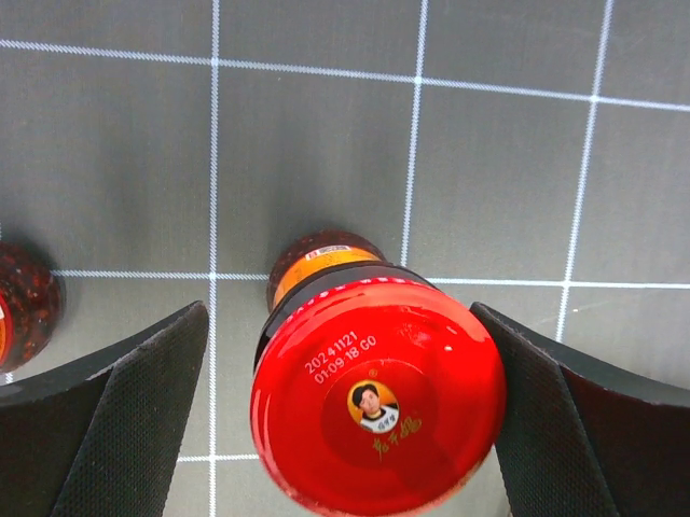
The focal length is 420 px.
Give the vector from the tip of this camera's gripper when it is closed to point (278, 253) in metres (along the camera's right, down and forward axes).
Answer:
(-0.033, -0.022, 0.078)

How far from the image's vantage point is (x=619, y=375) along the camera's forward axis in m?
0.085

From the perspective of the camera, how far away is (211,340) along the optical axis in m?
0.231

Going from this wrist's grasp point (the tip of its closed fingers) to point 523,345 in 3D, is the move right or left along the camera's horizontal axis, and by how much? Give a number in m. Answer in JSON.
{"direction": "right", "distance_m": 0.048}

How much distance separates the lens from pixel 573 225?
0.819 feet

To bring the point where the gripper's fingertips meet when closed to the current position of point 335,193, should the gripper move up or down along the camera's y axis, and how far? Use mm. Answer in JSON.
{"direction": "up", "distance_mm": 54}

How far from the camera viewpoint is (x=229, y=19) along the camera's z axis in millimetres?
204

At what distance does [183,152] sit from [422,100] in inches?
4.98

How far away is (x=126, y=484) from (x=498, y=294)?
212mm

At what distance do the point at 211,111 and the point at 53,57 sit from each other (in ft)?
0.246

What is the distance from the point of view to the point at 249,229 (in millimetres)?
223

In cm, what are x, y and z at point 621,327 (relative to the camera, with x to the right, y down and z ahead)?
(17.6, 4.3, 26.7)

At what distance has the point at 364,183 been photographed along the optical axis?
22.8cm

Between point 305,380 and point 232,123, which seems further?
point 232,123

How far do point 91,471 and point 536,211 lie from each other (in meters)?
0.239

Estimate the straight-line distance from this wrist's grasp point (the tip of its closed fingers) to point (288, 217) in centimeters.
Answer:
9.1

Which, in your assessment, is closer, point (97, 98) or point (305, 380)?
point (305, 380)

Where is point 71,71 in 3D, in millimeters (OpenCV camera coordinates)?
(-130, -90, 199)

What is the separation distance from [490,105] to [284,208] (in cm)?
12.5

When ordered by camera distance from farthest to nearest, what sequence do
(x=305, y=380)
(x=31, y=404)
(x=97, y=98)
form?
(x=97, y=98) → (x=305, y=380) → (x=31, y=404)

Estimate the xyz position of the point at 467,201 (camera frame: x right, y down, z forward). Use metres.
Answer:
(0.068, -0.033, 0.238)

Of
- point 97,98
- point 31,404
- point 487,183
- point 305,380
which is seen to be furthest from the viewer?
point 487,183

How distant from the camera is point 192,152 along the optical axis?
0.213 m

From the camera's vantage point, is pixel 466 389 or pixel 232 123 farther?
pixel 232 123

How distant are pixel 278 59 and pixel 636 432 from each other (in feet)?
0.685

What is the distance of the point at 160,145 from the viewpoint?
0.210m

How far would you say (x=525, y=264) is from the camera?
25.0 cm
